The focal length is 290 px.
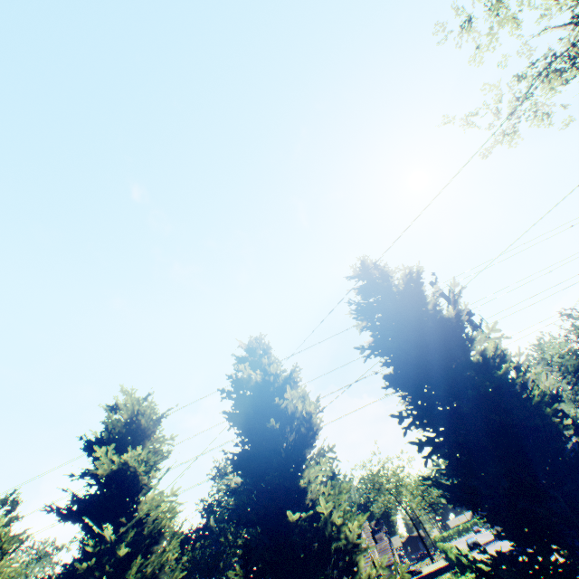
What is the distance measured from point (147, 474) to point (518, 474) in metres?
11.0

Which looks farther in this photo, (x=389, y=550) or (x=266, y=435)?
(x=389, y=550)

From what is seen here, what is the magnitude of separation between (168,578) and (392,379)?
334 inches

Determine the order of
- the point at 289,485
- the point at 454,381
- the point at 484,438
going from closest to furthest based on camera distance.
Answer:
the point at 484,438 < the point at 289,485 < the point at 454,381

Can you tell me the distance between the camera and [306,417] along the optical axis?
852cm

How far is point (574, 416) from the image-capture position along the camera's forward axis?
2664 cm

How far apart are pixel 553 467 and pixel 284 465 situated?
639cm

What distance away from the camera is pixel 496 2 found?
1370 centimetres

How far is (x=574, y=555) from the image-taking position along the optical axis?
5.75 meters

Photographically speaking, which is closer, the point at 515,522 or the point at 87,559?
the point at 515,522

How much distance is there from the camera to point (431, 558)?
200 ft

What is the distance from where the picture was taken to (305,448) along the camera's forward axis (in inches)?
352

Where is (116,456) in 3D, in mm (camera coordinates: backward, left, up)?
(-9094, 5442, -5243)

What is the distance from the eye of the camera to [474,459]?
7.21 metres

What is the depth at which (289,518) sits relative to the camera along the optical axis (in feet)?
21.2

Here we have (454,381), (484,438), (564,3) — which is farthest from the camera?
(564,3)

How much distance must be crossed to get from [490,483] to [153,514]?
9779 millimetres

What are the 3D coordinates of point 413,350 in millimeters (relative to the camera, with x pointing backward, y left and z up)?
(-8555, -3676, -1805)

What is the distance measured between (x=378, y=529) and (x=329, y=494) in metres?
62.6

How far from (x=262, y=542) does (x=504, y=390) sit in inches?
276

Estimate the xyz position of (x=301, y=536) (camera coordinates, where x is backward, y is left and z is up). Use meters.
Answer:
(-6.42, -0.27, -5.47)

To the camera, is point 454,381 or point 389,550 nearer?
point 454,381

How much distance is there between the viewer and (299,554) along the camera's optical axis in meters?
6.82
